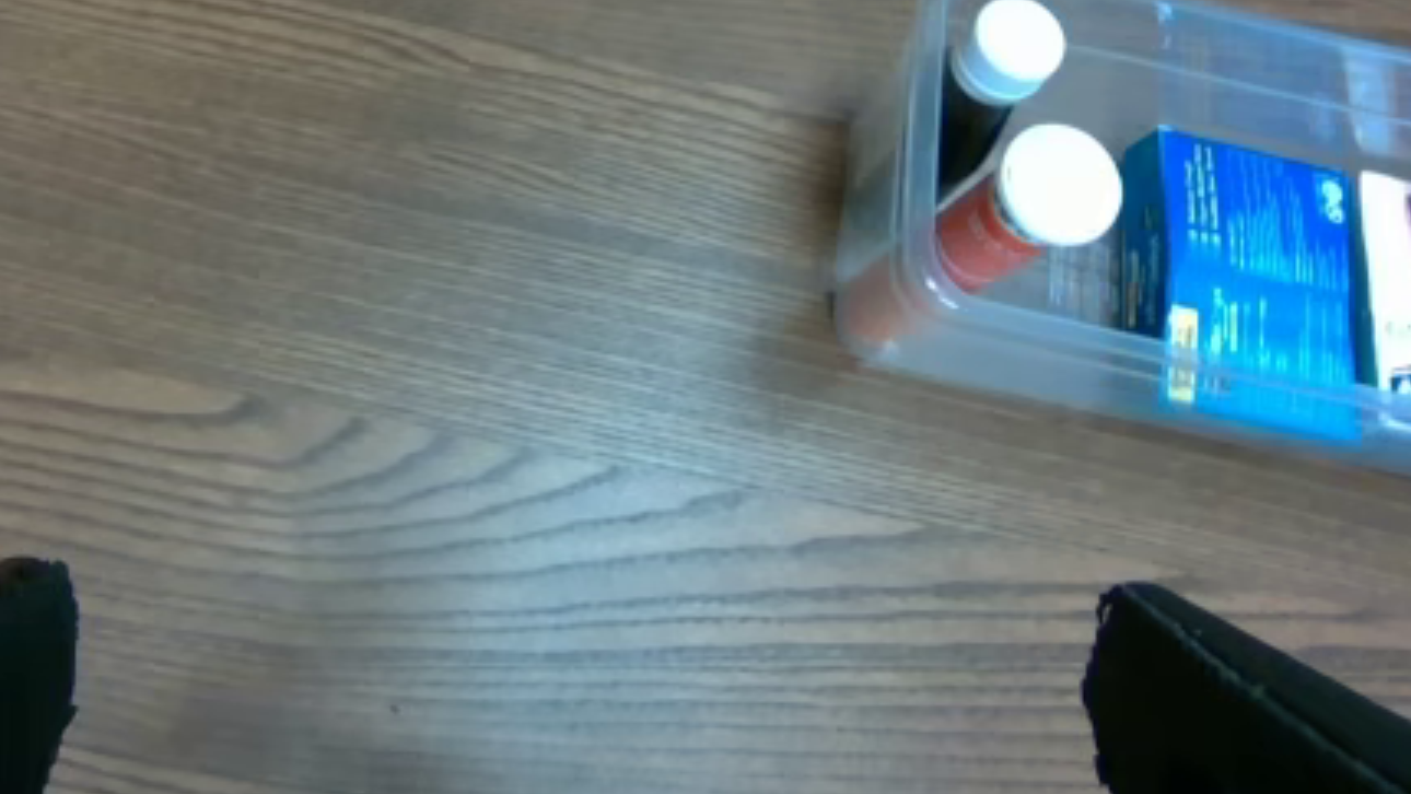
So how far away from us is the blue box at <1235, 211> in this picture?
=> 0.417 m
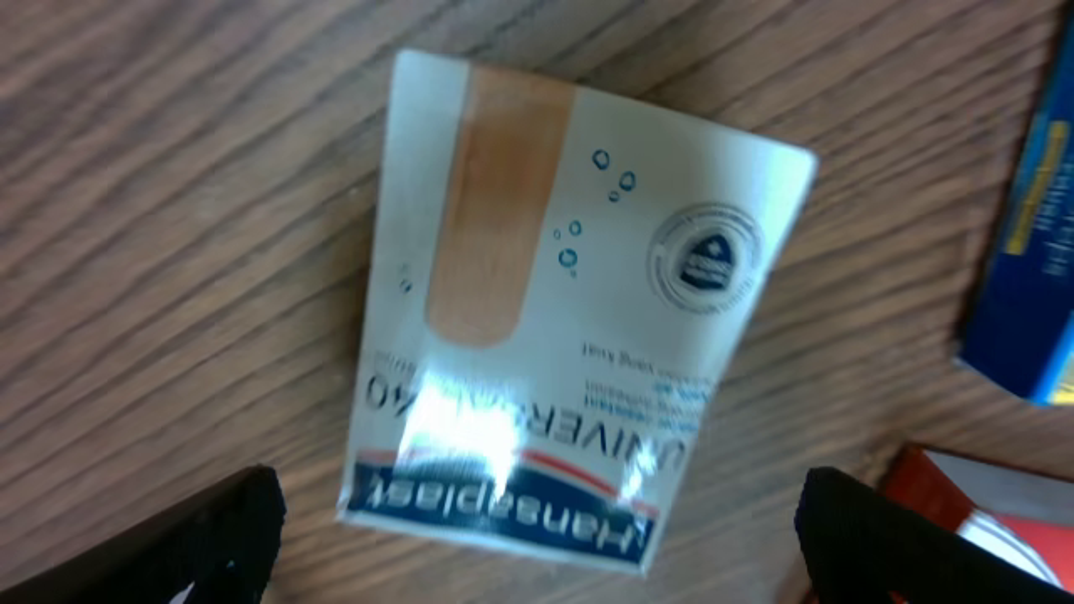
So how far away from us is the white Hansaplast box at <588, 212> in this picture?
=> 0.103 m
